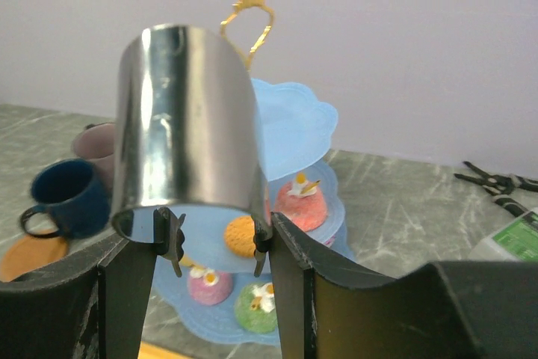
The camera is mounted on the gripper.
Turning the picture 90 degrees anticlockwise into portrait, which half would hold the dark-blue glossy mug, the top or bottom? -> Bottom.
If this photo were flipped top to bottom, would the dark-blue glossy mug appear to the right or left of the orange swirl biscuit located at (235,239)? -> Left.
